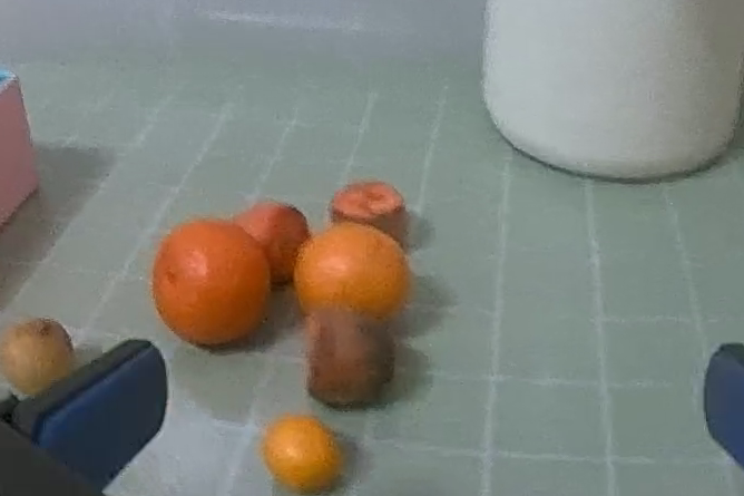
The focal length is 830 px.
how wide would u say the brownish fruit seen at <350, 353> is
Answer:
Approx. 27mm.
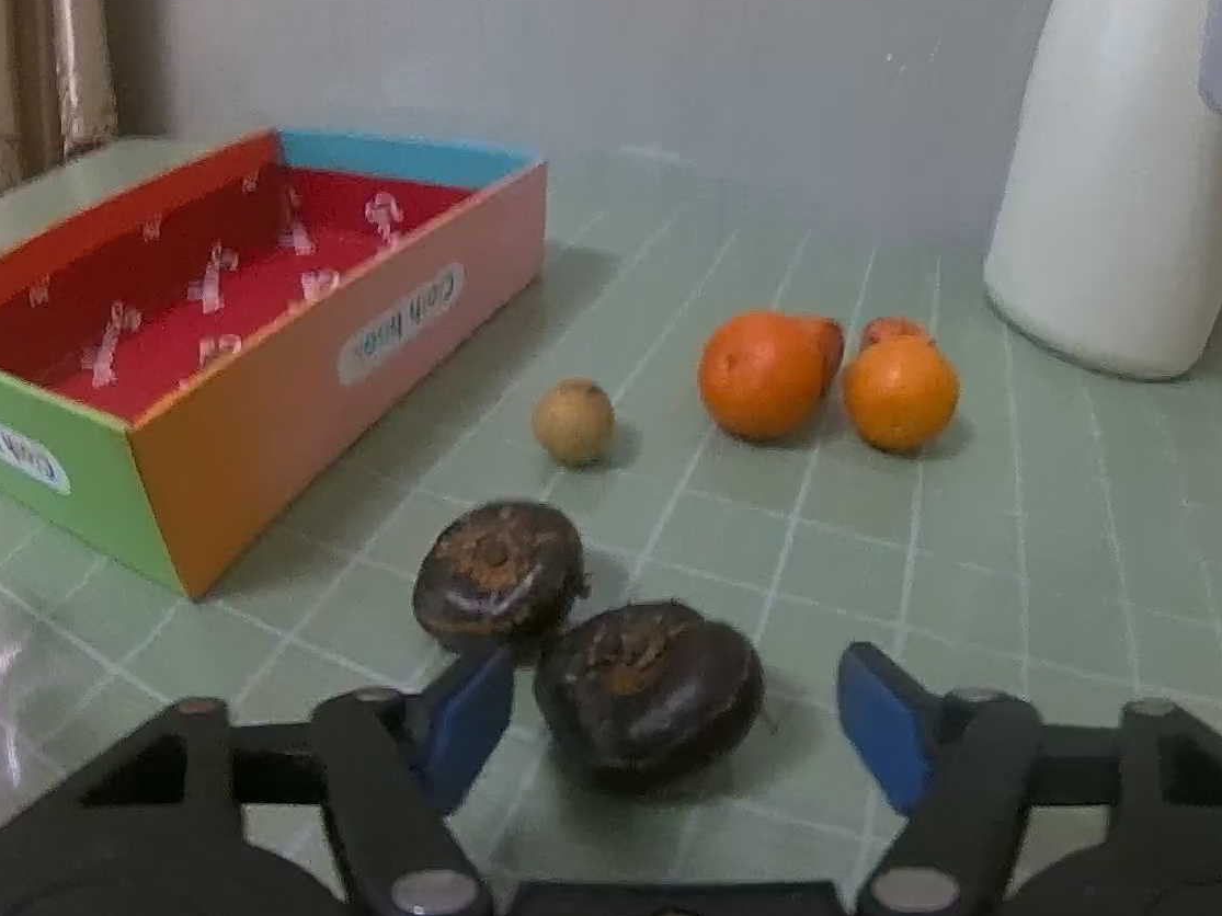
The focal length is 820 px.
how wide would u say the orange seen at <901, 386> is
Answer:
Approx. 40mm.
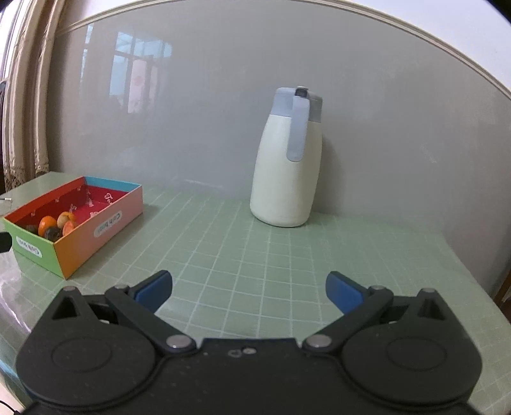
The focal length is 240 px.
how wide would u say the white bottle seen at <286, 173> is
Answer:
Approx. 118mm.
